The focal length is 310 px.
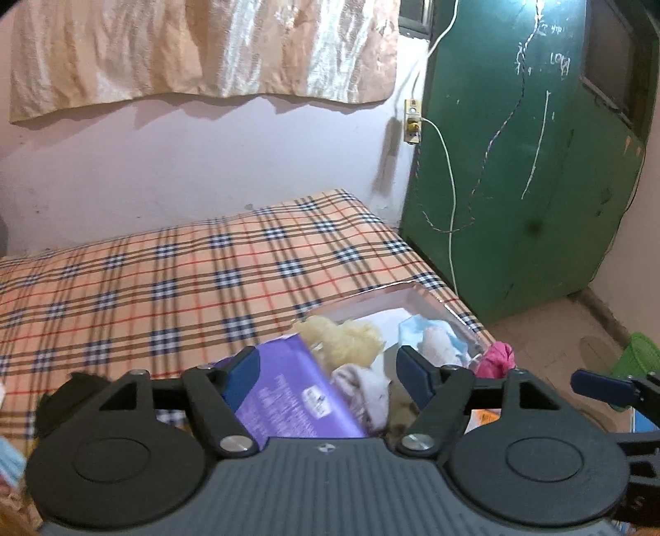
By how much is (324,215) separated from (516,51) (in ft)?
2.263

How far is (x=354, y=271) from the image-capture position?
1.552 ft

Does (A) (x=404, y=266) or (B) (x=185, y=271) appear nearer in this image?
(B) (x=185, y=271)

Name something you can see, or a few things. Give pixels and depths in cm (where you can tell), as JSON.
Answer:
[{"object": "green cabinet", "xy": [516, 186], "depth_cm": 68.4}, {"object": "white cable", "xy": [454, 205]}, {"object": "plaid bed", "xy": [165, 289], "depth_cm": 40.4}, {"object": "green basket", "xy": [639, 351]}]

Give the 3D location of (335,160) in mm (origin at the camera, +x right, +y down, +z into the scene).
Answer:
(24, -426, 1020)

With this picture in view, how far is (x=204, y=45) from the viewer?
0.615m

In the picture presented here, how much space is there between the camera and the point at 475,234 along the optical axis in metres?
0.869

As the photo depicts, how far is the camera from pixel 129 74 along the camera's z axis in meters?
0.584

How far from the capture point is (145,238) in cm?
49.2

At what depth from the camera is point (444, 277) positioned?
3.672 feet

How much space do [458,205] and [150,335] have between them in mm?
919

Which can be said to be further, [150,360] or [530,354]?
[530,354]

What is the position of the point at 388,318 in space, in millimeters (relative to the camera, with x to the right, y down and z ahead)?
(78, 47, 399)

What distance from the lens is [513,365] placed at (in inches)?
11.09

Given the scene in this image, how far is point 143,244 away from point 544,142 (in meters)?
0.902

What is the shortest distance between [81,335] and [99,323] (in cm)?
3.3

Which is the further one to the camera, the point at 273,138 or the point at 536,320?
the point at 536,320

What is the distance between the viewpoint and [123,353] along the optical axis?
1.018 ft
